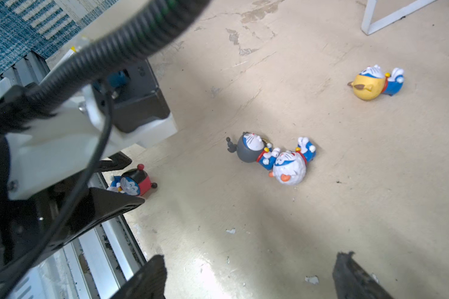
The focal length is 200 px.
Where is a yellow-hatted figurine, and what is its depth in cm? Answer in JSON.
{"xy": [372, 83], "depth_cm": 19.4}
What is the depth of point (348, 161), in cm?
19.7
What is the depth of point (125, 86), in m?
0.111
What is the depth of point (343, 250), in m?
0.171
